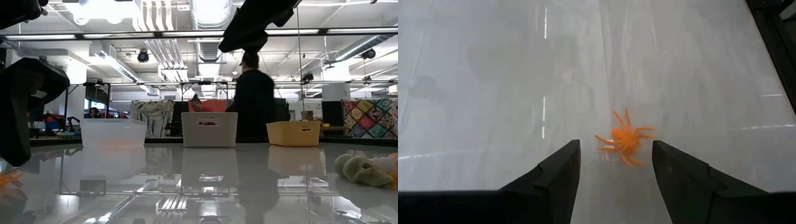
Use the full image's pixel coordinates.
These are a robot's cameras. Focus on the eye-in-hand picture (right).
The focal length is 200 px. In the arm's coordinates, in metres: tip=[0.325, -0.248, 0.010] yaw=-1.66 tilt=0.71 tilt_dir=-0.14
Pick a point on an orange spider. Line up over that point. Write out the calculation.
Orange spider: pixel (623, 138)
Where the gripper would land: (615, 152)
Error right in the picture ≈ 0.005 m
Error up in the picture ≈ 0.008 m
Picture right, in the arm's axes = (cos(yaw), sin(yaw)) = (cos(-1.66), sin(-1.66)) = (-0.089, -0.996)
Picture up, in the arm's axes = (-sin(yaw), cos(yaw)) = (0.996, -0.089)
Move = error right × picture right + error up × picture up = 0.005 × (-0.089, -0.996) + 0.008 × (0.996, -0.089) = (0.008, -0.006) m
Target = tip + move = (0.325, -0.248) + (0.008, -0.006) = (0.333, -0.254) m
Distance to move = √(0.008² + (-0.006)²) = 0.010 m
Lined up before the move (within 0.02 m)? 0.010 < 0.02, so yes
